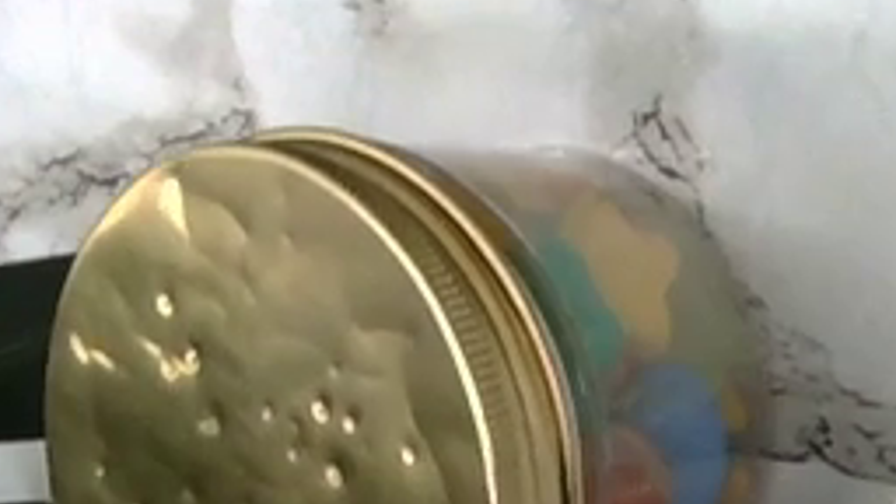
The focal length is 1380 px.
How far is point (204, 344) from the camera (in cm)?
16.9
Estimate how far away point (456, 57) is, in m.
0.223
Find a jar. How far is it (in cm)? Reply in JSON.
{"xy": [351, 365], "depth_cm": 15.5}
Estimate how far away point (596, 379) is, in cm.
15.9
